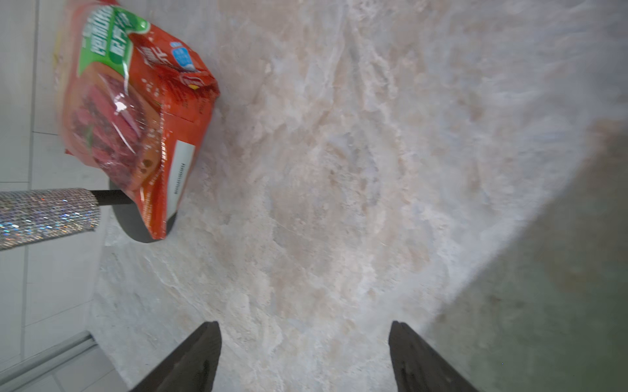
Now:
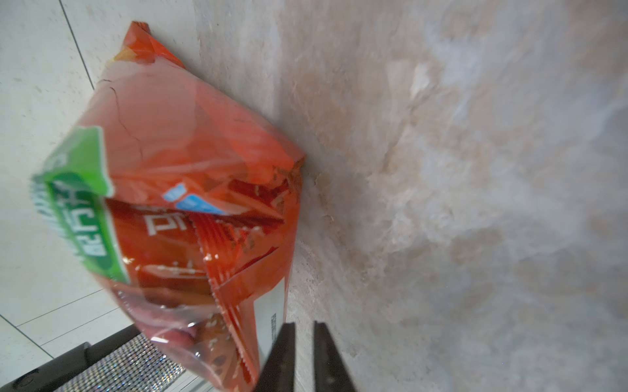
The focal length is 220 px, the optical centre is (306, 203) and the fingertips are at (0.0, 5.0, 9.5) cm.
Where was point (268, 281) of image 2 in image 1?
[187, 136]
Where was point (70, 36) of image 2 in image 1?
out of view
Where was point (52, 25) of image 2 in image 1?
out of view
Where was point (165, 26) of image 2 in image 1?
out of view
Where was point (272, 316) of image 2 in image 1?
[182, 164]
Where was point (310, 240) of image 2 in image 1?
[212, 147]
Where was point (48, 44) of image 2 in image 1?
out of view
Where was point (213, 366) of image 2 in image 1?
[141, 164]
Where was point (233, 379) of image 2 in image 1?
[150, 184]
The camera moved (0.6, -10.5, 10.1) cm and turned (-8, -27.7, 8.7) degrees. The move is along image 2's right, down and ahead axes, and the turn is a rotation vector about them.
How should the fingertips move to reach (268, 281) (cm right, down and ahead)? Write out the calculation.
Same point in image 1: (187, 136)
Lens distortion: small
Without the rotation = (187, 136) rotated by (8, 27.7, -8.7) degrees = (291, 122)
Parallax in y = 122 − 281 = -159 px
Pixels from centre = 122 − 203 = -81 px
Depth = (focal length × move down − pixels from centre × move ahead) / parallax = (220 × (-10.5) − (-81) × 10.1) / (-159) = (-2310 − (-818.1)) / (-159) = -1491.9 / (-159) = 9.4 cm
Right of the camera ≈ -1.6 cm
Down from the camera ≈ 3.1 cm
Offset = (right, down, depth) − fingertips = (-1.6, 3.1, 9.4) − (0.0, 5.0, 9.5) = (-1.6, -1.9, -0.1) cm
If I closed now, would that point be between the fingertips? no
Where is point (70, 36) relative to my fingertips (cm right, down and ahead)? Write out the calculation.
Same point in image 1: out of view, so can't triangulate
Estimated depth ≈ 14.2 cm
Right of the camera ≈ -15.3 cm
Down from the camera ≈ -10.2 cm
Offset = (right, down, depth) − fingertips = (-15.3, -10.2, 14.2) − (0.0, 5.0, 9.5) = (-15.3, -15.2, 4.7) cm
If I closed now, would that point be between the fingertips? no
